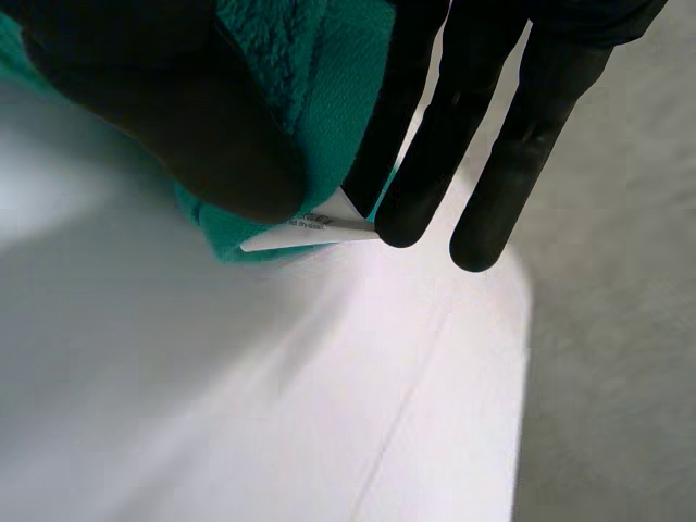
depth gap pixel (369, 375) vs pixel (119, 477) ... 4.6 in
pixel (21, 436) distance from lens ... 5.0 in
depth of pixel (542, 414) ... 28.0 in
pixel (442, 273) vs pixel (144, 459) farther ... pixel (442, 273)
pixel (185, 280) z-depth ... 7.6 in
